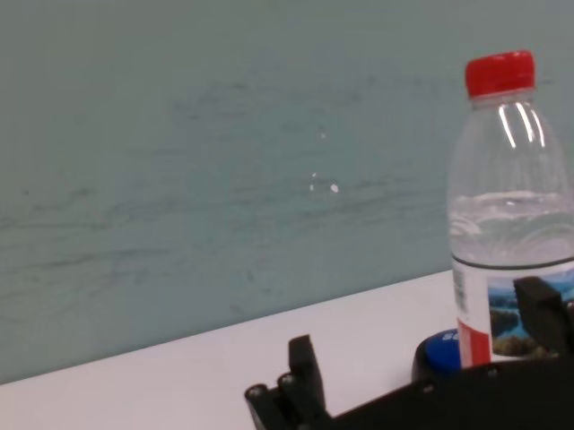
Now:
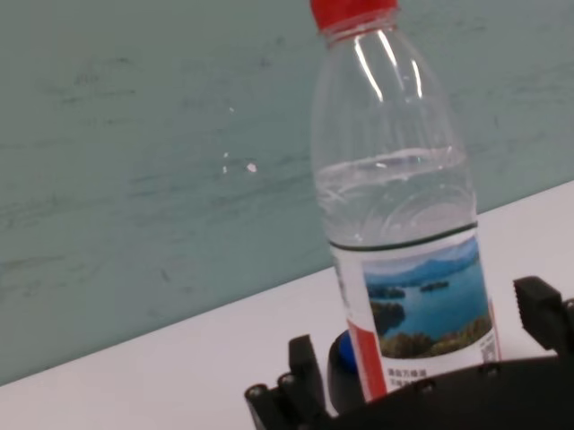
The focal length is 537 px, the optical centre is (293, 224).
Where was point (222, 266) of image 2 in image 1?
[299, 273]
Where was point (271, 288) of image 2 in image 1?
[337, 297]
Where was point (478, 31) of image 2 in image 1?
[544, 84]
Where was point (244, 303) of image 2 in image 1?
[315, 308]
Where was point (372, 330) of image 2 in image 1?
[487, 332]
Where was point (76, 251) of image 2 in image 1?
[181, 246]
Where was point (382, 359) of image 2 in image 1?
[492, 356]
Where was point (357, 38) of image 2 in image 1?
[501, 106]
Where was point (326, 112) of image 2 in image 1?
[467, 158]
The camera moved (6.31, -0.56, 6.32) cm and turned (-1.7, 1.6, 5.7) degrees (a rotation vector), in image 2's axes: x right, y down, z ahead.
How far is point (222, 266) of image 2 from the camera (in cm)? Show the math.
Same point in image 1: (299, 273)
Lens distortion: small
With the camera's turn undone = (299, 273) rotated by (1.7, -1.6, -5.7) degrees = (288, 257)
Parallax in x = 288 - 222 = 66 px
Pixels from centre = 288 - 293 = -5 px
Depth = (focal length * move right - pixels from centre * move ahead) / parallax = (537 * 6.31 - (-5) * 6.32) / 66 = (3388.47 - (-31.6)) / 66 = 3420.07 / 66 = 51.8 cm
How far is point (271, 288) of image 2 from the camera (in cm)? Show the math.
Same point in image 1: (337, 297)
Lens distortion: small
With the camera's turn undone = (337, 297) rotated by (1.7, -1.6, -5.7) degrees = (328, 277)
Parallax in x = 328 - 271 = 57 px
Pixels from centre = 328 - 293 = 35 px
Depth = (focal length * move right - pixels from centre * move ahead) / parallax = (537 * 6.31 - 35 * 6.32) / 57 = (3388.47 - 221.2) / 57 = 3167.27 / 57 = 55.6 cm
